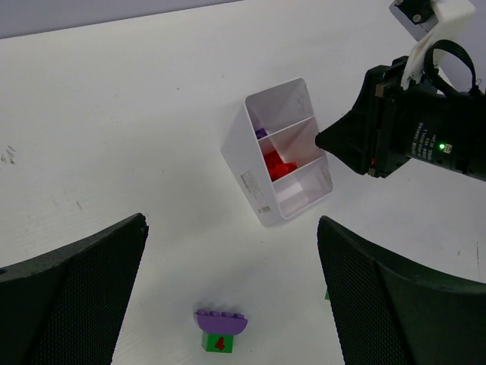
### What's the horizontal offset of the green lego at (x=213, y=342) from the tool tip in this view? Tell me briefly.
Probably 1.1 inches left.

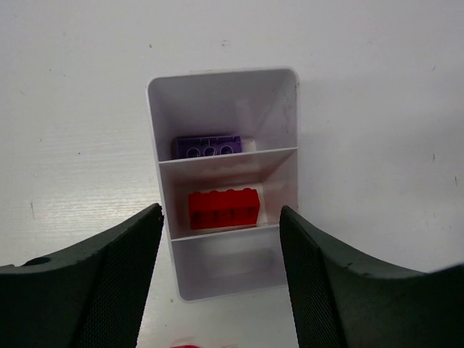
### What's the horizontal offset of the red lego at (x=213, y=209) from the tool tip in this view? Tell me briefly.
Probably 0.4 inches left.

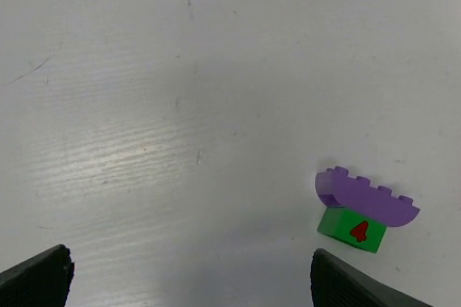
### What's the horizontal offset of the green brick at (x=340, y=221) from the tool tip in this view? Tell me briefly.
Probably 3.6 inches right.

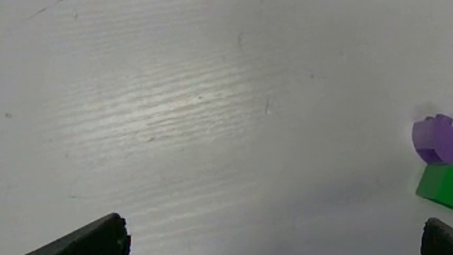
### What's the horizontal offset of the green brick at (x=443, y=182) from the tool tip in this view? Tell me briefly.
Probably 3.3 inches right.

